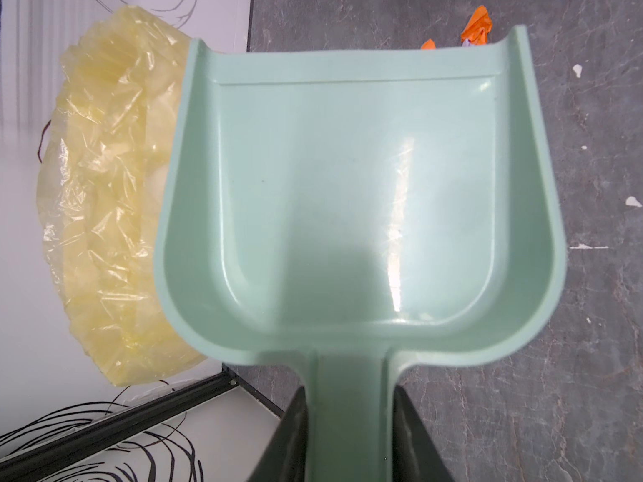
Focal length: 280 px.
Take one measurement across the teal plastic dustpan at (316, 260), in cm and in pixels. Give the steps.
Actual size ≈ 13.6 cm
Endpoints: (154, 267), (565, 250)
Apparent size = √((565 - 154)² + (267 - 250)²) = 411 px
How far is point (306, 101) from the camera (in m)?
0.128
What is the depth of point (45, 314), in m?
0.415
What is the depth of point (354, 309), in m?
0.118
